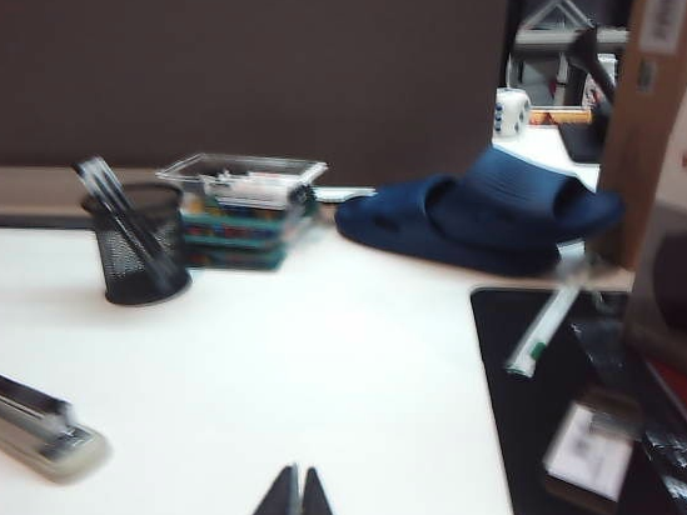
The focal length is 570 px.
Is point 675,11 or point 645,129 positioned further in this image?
point 645,129

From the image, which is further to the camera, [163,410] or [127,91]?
[127,91]

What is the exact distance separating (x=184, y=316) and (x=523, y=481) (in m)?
0.33

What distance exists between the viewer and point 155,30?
2.409ft

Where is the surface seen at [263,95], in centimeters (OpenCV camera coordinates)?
(-10.7, -21.6, 76.4)

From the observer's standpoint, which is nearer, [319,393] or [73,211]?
[319,393]

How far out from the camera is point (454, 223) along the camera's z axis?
23.75 inches

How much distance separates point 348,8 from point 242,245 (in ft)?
1.08

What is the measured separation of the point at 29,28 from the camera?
74.2 cm

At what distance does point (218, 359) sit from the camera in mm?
465

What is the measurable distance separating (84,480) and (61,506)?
0.02 metres

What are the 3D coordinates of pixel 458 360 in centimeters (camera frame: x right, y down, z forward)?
(9.3, 8.3, 45.8)

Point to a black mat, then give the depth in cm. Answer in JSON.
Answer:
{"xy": [523, 419], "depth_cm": 38.9}

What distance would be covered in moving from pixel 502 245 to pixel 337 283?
17.5 centimetres

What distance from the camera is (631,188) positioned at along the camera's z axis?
0.59 m

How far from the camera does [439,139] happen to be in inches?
30.66

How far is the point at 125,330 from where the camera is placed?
0.51 m

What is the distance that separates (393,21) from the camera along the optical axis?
2.346ft
